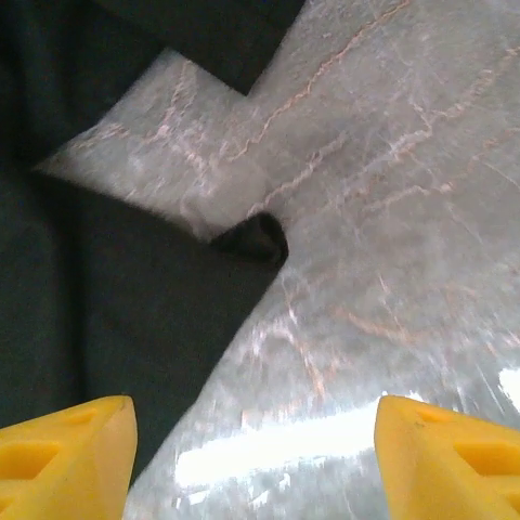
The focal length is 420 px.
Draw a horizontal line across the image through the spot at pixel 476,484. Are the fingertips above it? yes
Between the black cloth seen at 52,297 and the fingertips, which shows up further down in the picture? the fingertips
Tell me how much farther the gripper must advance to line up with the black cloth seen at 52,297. 5.8 cm
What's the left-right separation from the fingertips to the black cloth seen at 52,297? 7.1 cm to the left
